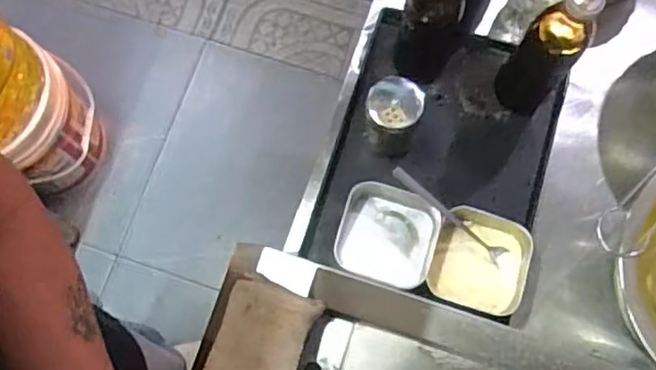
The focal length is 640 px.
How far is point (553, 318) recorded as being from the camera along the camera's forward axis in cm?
74.8

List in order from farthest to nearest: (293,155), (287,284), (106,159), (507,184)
(106,159)
(293,155)
(507,184)
(287,284)

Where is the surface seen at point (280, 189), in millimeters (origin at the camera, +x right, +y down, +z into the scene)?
(-122, 11, 1649)

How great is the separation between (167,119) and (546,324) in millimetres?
1296

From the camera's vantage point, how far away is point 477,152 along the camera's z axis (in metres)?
0.799

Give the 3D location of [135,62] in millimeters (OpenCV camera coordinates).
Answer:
(-518, -329, 1736)

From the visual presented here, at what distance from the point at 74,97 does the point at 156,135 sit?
436 mm

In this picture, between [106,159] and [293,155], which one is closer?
[293,155]

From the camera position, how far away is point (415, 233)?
766mm

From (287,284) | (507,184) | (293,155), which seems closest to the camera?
(287,284)

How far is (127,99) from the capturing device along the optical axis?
1777mm

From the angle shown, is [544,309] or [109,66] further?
[109,66]

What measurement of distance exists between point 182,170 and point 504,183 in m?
1.161

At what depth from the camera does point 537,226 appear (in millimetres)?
769

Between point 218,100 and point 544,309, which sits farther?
point 218,100

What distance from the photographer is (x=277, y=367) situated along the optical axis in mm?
664

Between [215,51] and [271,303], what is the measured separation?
3.672 feet

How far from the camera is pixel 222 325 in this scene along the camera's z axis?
2.212 feet

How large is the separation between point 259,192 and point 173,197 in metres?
0.273

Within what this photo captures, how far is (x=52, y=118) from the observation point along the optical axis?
1275 mm

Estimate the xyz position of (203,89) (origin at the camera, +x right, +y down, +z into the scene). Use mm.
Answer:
(-331, -254, 1717)

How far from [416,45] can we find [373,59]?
0.063m

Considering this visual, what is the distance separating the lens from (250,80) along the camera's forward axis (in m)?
1.652
